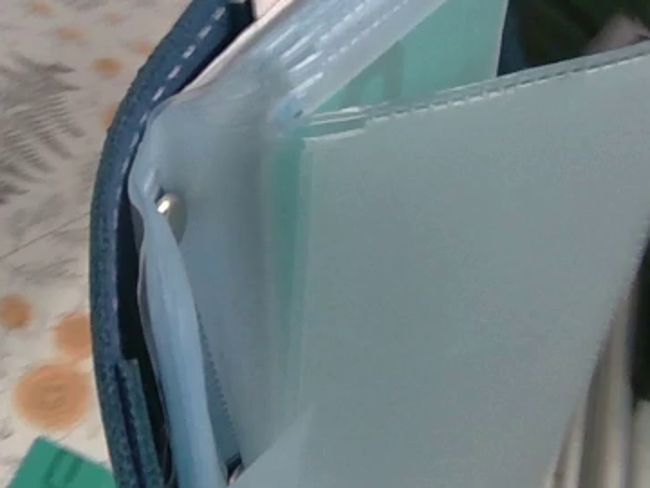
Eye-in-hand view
In the actual world, pixel (29,78) is how far from pixel (136,423)?
[a] 524 millimetres [b] 1097 millimetres
Answer: a
Which is farther from the spot the photo was taken from, pixel (641,412) or pixel (156,326)?
[a] pixel (641,412) [b] pixel (156,326)
Answer: a
Judging from the image, how far is pixel (264,37) from pixel (156,326)?
[a] 34 millimetres [b] 67 millimetres
Answer: a
I need to know which is nearer the camera, pixel (221,181) or pixel (29,78).
[a] pixel (29,78) [b] pixel (221,181)
Answer: b
How far is pixel (179,120) located from pixel (221,181)?
Answer: 9 millimetres
How far does the camera sit from pixel (136,423)?
[a] 71 millimetres [b] 133 millimetres
Answer: a
how far away is pixel (264,37) from the camera in this shot
[a] 87 millimetres [b] 142 millimetres
Answer: a
Give me the depth of pixel (179,120).
[a] 77 millimetres [b] 17 millimetres [c] 36 millimetres [d] 167 millimetres
Answer: a
